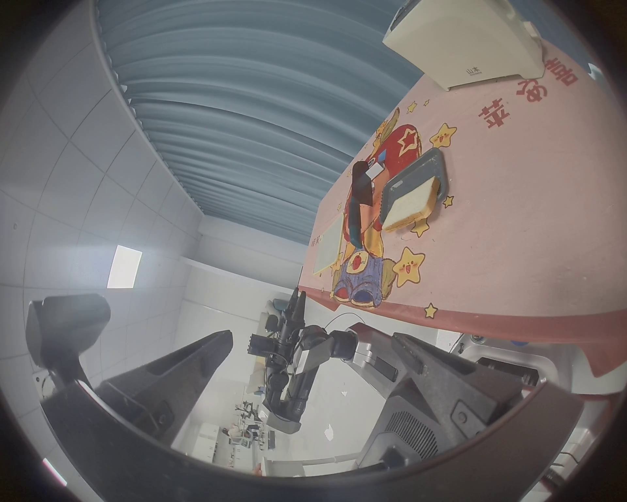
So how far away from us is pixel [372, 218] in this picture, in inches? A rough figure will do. 15 in
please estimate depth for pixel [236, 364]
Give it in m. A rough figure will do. 3.40 m
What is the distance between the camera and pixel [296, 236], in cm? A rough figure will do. 365 cm
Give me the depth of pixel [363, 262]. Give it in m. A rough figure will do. 0.38 m
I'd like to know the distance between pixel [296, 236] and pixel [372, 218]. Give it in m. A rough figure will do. 3.31 m
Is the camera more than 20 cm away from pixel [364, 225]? yes
